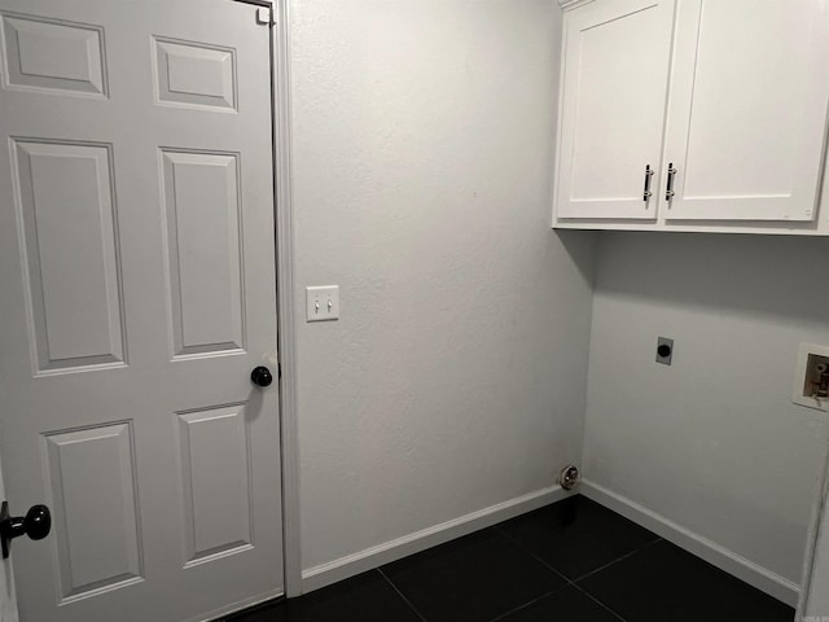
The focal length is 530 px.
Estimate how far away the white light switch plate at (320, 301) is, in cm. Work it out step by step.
Endpoints: (322, 285), (322, 321)
Physical size ≈ 12.1 cm
Apparent size = 321 − 285 = 36 px
Depth = focal length × physical size / apparent size = 530 × 12.1 / 36 = 178.1 cm
